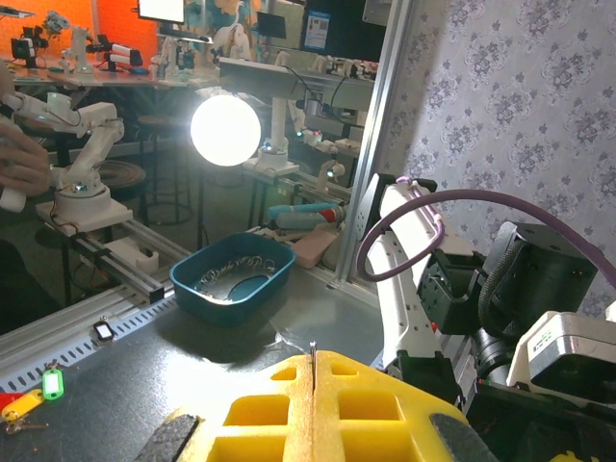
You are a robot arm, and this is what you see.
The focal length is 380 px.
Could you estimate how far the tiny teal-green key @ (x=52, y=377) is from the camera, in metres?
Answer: 0.502 m
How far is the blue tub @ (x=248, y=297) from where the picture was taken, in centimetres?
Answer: 63.3 cm
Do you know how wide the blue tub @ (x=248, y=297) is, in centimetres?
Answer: 25.1 cm
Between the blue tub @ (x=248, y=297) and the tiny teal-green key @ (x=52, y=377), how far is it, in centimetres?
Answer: 29.1 cm
